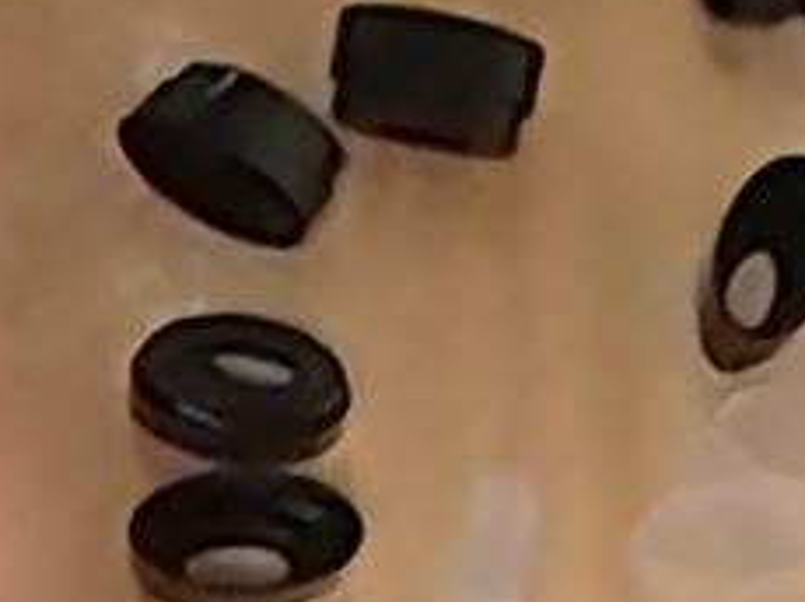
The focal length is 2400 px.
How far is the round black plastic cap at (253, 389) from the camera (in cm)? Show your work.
Edge pixels: (127, 390), (351, 390)
Physical span ≈ 3.5 cm
Apparent span = 351 − 127 = 224 px
Distance = focal length × physical span / apparent span = 2400 × 3.5 / 224 = 37.5 cm
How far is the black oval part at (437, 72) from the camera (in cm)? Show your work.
Edge pixels: (331, 59), (536, 101)
Physical span ≈ 3.5 cm
Apparent span = √((536 − 331)² + (101 − 59)²) = 209 px
Distance = focal length × physical span / apparent span = 2400 × 3.5 / 209 = 40.2 cm
